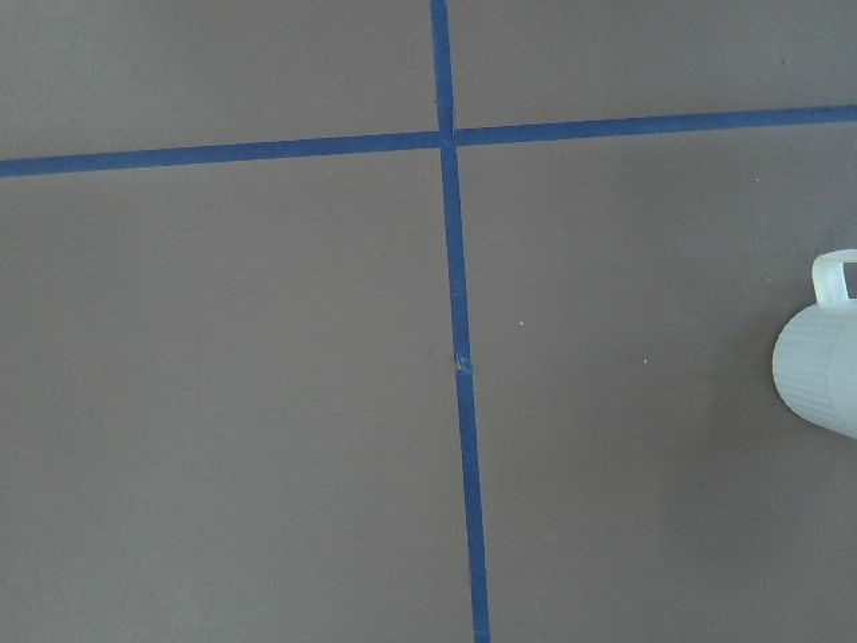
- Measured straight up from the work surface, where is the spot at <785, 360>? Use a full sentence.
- Relative to the work surface, the height of the spot at <785, 360> is 16 mm.
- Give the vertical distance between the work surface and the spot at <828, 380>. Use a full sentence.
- Measured up from the work surface, the spot at <828, 380> is at 57 mm.
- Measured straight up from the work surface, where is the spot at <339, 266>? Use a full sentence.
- Measured up from the work surface, the spot at <339, 266> is at 0 mm.
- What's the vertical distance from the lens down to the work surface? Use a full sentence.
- The lens's height over the work surface is 375 mm.
